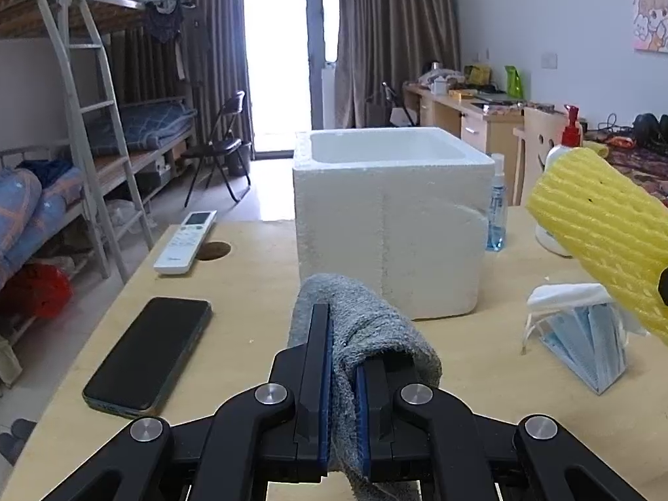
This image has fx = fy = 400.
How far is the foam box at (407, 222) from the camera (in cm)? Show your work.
True size ≈ 17.0 cm
Endpoints: (296, 222), (486, 222)
Size in the image = 486 − 296 = 190 px
Depth = focal length × true size / size in the image = 400 × 17.0 / 190 = 35.8 cm
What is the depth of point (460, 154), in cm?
37.1
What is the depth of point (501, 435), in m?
0.070
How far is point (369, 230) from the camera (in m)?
0.339
